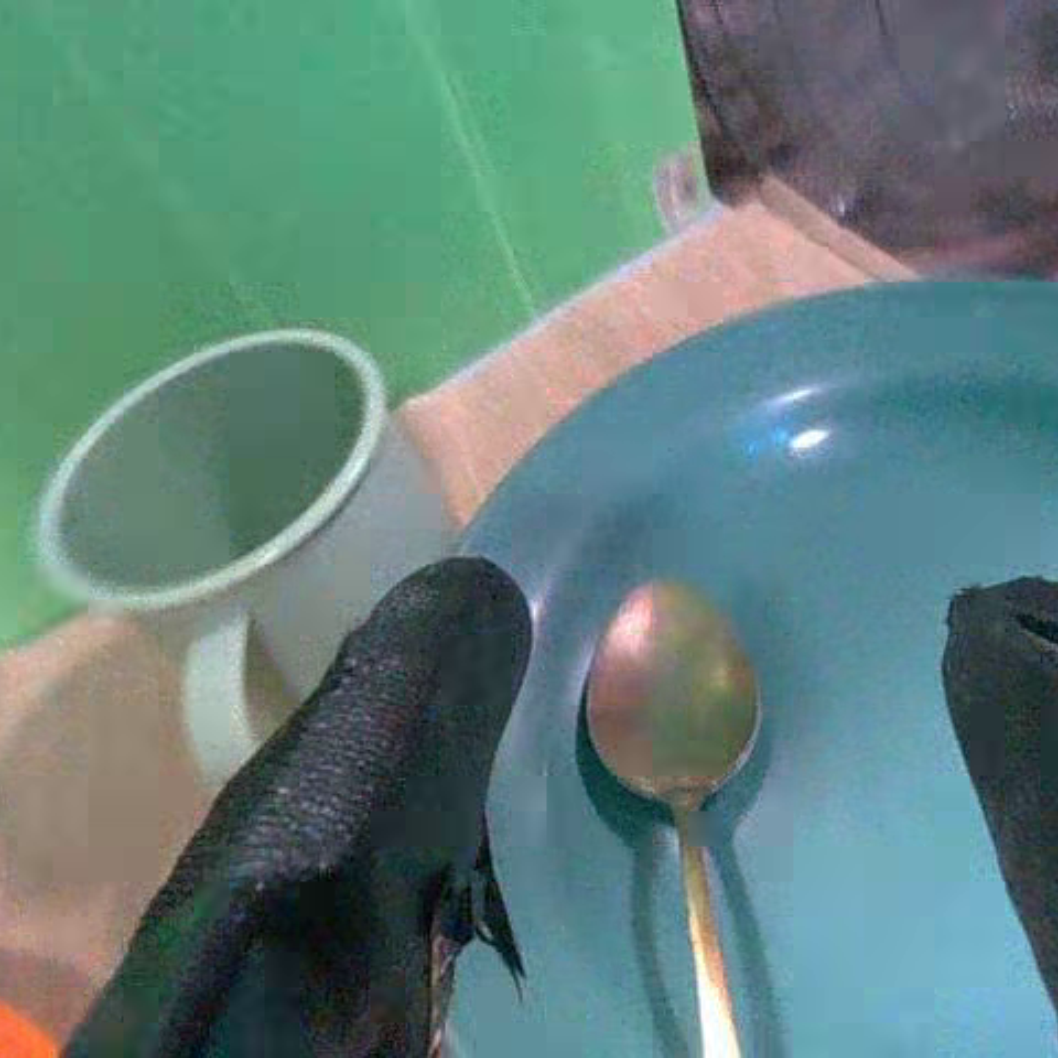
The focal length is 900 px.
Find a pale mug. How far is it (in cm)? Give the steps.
Position in the image: (287, 545)
Edges: (137, 616), (388, 421)
Size in pixels = √((388 - 137)² + (616 - 421)²) = 318 px
True size ≈ 6.7 cm
Distance from the camera = focal length × true size / size in pixels = 900 × 6.7 / 318 = 19.0 cm
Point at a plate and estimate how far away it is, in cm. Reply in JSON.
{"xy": [836, 461], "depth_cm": 24.8}
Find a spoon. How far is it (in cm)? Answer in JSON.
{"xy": [675, 704], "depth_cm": 21.3}
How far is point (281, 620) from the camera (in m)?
0.193
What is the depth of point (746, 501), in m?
0.248
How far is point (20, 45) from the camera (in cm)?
19.3
